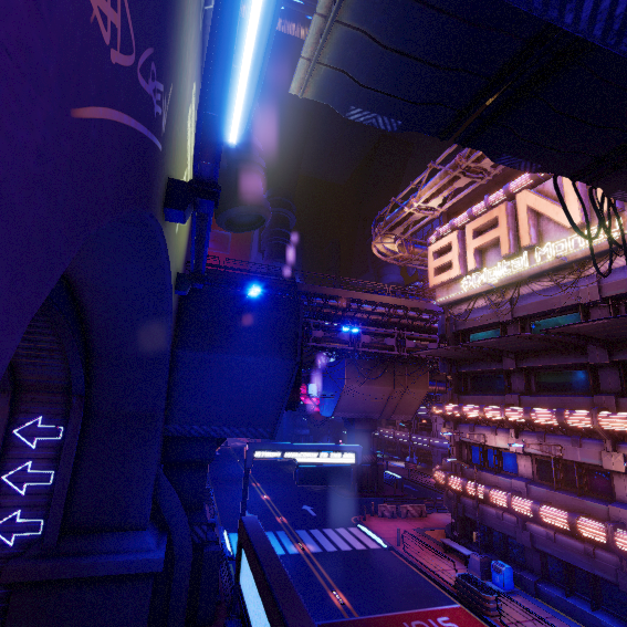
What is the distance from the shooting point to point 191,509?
52.2ft

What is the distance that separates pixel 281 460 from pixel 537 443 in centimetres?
4245

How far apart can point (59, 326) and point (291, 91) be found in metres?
8.47

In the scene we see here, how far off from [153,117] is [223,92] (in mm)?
1760

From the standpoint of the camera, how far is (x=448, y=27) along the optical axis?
6246 mm

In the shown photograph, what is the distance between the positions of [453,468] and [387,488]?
17833 mm

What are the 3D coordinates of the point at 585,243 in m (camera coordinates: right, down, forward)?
(13.06, -3.37, 17.48)

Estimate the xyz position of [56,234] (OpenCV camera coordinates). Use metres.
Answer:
(-1.34, -0.41, 1.80)

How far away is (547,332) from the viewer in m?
15.4

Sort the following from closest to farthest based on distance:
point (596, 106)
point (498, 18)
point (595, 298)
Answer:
point (498, 18), point (596, 106), point (595, 298)

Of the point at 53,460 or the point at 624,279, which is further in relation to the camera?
the point at 624,279

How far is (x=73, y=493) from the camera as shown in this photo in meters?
11.6

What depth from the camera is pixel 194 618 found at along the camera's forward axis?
47.4ft

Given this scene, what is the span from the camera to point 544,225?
19662 millimetres

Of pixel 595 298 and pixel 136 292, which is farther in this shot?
pixel 595 298

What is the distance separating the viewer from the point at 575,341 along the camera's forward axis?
17.6m

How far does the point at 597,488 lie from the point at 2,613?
23851 millimetres

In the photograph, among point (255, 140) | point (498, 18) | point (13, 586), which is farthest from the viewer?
point (255, 140)

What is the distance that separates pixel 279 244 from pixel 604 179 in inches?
2365

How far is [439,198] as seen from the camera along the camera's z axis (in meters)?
25.8

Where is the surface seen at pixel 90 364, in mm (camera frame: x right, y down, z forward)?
(-7578, 1712, 11731)

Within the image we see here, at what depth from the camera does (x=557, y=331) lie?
50.8 ft
